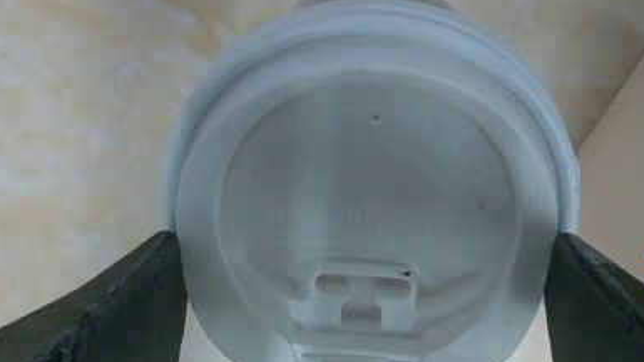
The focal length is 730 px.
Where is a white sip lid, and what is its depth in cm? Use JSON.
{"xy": [372, 180], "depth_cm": 13.6}
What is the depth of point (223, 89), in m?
0.134
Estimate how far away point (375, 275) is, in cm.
14.1
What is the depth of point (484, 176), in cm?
13.5
